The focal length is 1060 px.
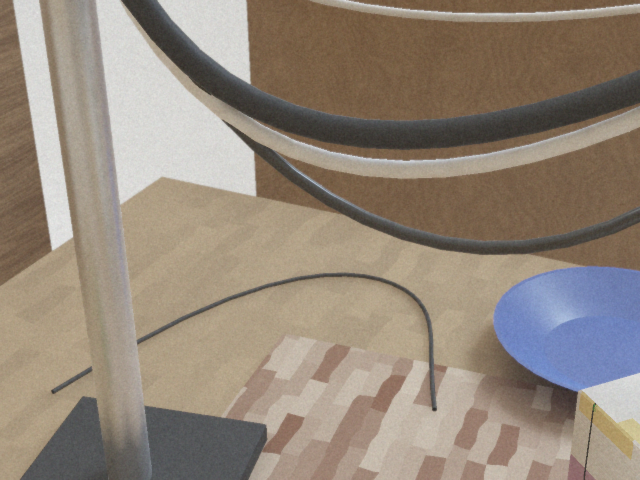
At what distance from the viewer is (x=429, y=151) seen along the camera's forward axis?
3.353 ft

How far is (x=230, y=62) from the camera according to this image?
3.247m

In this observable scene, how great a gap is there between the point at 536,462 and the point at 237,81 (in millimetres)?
293

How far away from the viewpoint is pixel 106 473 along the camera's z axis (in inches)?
22.61

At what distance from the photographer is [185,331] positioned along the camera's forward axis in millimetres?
725

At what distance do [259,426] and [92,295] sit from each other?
0.150m

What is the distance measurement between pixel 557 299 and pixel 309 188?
1.066 feet

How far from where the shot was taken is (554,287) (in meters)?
0.733

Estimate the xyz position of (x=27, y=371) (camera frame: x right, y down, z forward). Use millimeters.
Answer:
(-190, 85, 687)

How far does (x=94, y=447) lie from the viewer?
594 mm

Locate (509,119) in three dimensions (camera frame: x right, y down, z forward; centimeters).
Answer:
(7.5, -4.8, 41.8)

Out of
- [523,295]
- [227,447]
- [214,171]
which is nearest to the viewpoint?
[227,447]

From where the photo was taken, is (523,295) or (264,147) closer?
(264,147)

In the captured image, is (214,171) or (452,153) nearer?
(452,153)

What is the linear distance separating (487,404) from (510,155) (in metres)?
0.259

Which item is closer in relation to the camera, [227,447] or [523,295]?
[227,447]

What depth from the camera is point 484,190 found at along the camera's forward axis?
1.013 meters

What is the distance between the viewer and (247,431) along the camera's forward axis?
60.4 centimetres

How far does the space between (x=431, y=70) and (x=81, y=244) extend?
0.558 metres

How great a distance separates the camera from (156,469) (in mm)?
577

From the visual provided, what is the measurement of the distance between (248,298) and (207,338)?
2.23 inches

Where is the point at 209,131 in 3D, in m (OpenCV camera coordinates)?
(-0.289, -0.284, 2.765)

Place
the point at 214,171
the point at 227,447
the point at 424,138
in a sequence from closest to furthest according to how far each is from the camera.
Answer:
1. the point at 424,138
2. the point at 227,447
3. the point at 214,171
